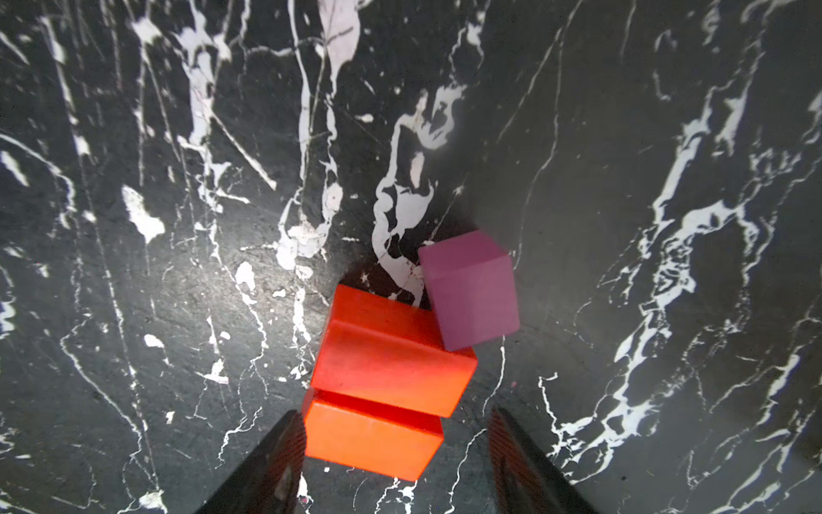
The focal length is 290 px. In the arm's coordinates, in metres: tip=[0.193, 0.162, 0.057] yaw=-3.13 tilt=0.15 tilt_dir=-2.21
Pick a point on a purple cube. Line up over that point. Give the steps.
Purple cube: pixel (469, 288)
Where the gripper would land: (409, 385)
Error right in the image ≈ 0.019 m
Error up in the image ≈ 0.038 m
Image right, in the arm's axes = (cos(yaw), sin(yaw)) = (cos(-3.13), sin(-3.13)) = (-1.000, -0.012)
Image up, in the arm's axes = (-sin(yaw), cos(yaw)) = (0.012, -1.000)
Move = error right × image right + error up × image up = 0.019 × (-1.000, -0.012) + 0.038 × (0.012, -1.000) = (-0.019, -0.038) m
Target = tip + move = (0.193, 0.162) + (-0.019, -0.038) = (0.174, 0.124) m
Length of the move = √((-0.019)² + (-0.038)²) = 0.042 m
Lined up to begin with (within 0.02 m)? 0.042 ≥ 0.02, so no
